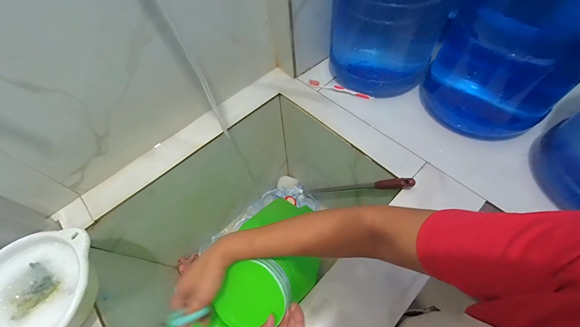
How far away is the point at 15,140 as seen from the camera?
1.460ft

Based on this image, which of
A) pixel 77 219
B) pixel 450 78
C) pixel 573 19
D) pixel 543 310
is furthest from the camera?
pixel 450 78

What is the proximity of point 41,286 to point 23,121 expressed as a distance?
0.917 ft

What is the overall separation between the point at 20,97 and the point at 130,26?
208mm

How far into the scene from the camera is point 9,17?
0.363m

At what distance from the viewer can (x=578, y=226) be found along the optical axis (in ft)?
0.595

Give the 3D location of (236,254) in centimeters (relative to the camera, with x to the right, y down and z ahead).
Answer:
(-7.2, 12.2, 34.4)

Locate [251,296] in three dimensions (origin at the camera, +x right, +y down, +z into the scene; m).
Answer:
(-0.059, 0.202, 0.390)

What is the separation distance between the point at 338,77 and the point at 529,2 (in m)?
0.378

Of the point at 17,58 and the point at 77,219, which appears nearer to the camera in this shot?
the point at 17,58

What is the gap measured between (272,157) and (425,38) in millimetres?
567

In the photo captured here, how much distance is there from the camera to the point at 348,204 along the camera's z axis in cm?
77.5

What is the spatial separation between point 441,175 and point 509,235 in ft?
1.214

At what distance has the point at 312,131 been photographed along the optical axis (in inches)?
27.70

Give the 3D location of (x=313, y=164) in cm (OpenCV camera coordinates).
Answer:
(8.0, 0.4, 85.5)

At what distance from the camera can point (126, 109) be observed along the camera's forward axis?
0.535 m

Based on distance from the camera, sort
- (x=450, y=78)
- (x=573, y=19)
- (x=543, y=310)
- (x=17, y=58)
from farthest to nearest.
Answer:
(x=450, y=78), (x=573, y=19), (x=17, y=58), (x=543, y=310)

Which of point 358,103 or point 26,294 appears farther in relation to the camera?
point 358,103

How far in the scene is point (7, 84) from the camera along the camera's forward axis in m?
0.391

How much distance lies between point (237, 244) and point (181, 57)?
417 mm

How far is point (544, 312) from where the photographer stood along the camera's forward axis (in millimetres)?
172

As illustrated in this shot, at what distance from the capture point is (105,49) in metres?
0.459

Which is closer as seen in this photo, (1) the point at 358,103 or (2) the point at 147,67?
(2) the point at 147,67
